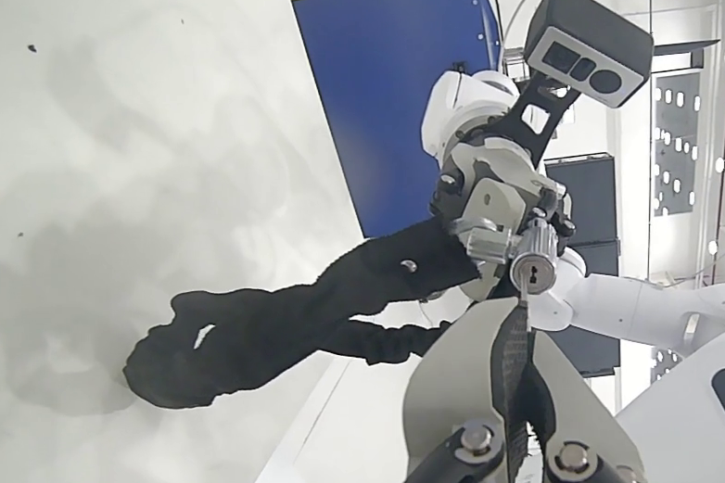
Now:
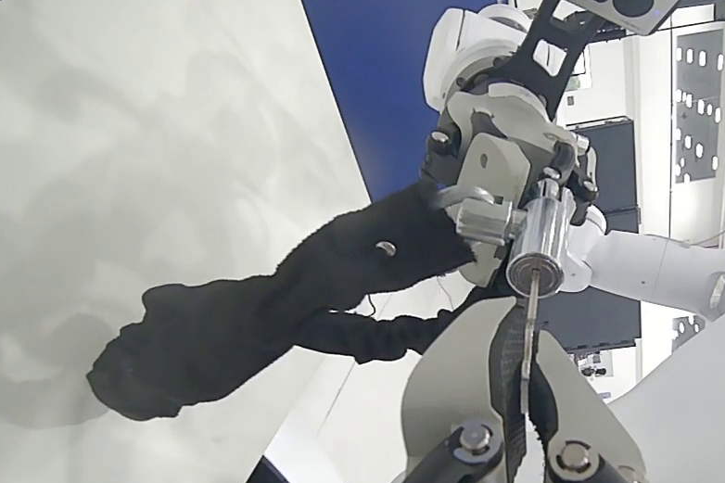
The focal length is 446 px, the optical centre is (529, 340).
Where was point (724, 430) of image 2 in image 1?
[697, 461]
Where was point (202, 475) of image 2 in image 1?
out of view
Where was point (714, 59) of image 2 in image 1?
[691, 100]
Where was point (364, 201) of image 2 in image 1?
[358, 235]
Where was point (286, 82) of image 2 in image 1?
[290, 125]
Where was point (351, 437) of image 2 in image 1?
[330, 463]
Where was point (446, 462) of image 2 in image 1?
on the gripper
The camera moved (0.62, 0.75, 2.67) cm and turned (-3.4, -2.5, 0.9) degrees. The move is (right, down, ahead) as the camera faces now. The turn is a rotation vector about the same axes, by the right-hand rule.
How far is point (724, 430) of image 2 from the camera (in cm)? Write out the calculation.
Match in image 1: (697, 461)
Lens distortion: small
Corrected for the turn = (697, 461) rotated by (3.4, 2.5, -0.9) degrees = (719, 432)
Disparity in x = 719 − 724 = -5 px, too small to triangulate
Depth by eye ≈ 34.7 cm
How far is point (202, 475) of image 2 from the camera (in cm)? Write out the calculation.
Match in image 1: out of view, so can't triangulate
Depth by eye ≈ 29.5 cm
